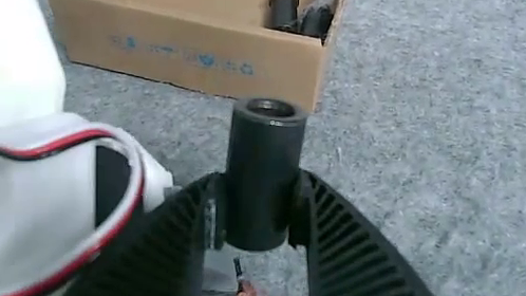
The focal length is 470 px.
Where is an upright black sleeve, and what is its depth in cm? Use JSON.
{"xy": [260, 163], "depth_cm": 12.1}
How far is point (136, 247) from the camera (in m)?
0.092
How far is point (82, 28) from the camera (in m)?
0.262
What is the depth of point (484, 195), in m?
0.231
